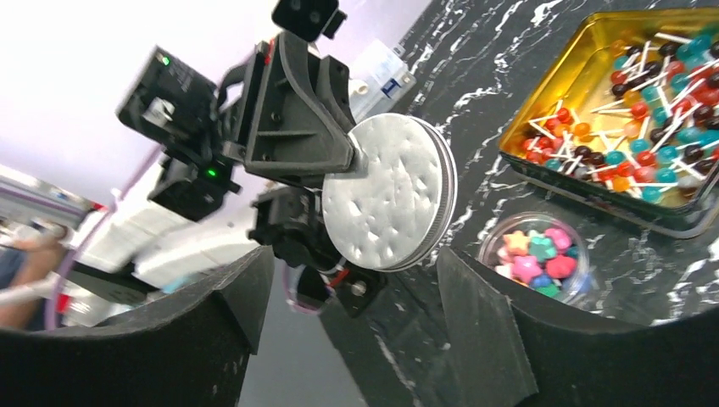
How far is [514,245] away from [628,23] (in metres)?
0.247

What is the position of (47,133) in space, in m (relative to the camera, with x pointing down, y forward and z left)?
(-0.115, 0.567, 0.489)

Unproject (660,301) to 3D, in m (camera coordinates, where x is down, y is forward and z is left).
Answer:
(0.072, 0.276, -0.228)

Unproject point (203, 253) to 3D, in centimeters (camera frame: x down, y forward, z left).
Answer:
(5.9, 46.5, 19.8)

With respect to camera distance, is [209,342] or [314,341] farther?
[314,341]

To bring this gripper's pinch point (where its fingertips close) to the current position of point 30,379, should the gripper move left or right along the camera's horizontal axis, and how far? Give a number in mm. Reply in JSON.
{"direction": "left", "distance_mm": 39}

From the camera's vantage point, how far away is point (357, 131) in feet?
0.678

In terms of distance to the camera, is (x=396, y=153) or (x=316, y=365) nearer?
(x=396, y=153)

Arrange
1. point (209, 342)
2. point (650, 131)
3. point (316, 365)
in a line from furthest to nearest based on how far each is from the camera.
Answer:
point (316, 365) → point (650, 131) → point (209, 342)

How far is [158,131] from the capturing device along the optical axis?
11.98 inches

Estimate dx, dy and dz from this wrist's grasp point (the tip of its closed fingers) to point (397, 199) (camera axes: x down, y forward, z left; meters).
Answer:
(-0.023, 0.032, -0.020)

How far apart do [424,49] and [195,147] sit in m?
0.448

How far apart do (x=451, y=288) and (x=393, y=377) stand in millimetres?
307

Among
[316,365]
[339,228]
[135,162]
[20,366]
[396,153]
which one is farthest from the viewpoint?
[135,162]

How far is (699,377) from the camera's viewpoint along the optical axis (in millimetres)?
41

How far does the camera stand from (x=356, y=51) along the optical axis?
2.294 feet

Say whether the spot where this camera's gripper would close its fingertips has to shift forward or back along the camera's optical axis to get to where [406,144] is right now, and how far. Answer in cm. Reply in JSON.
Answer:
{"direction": "forward", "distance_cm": 3.2}

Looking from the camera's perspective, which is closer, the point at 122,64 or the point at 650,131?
the point at 650,131

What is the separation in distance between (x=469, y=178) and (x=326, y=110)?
10.67 inches

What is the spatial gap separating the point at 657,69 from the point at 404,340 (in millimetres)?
367

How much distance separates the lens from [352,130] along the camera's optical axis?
21.0cm

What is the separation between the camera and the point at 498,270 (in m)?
0.334

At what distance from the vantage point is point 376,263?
18.6 cm

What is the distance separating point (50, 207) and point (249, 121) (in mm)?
570

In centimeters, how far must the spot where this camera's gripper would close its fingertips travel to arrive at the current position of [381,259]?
3.8

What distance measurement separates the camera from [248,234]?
449 millimetres

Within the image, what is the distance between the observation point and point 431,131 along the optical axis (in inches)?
7.03
